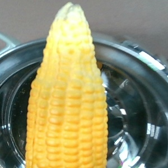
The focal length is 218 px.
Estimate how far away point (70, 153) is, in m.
0.108
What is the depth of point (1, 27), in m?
0.306
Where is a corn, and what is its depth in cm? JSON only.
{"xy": [66, 128], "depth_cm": 10.7}
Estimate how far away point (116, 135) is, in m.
0.295
